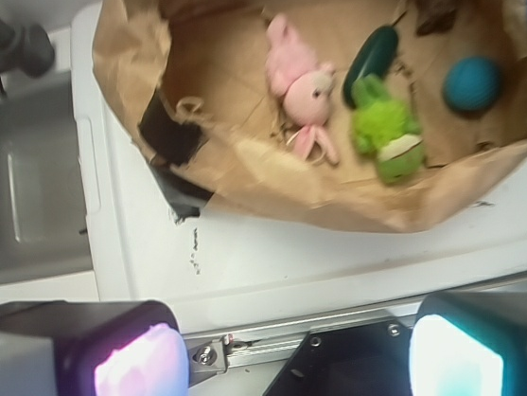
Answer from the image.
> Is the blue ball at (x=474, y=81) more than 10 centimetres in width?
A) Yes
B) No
B
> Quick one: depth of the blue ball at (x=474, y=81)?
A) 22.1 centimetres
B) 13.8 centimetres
A
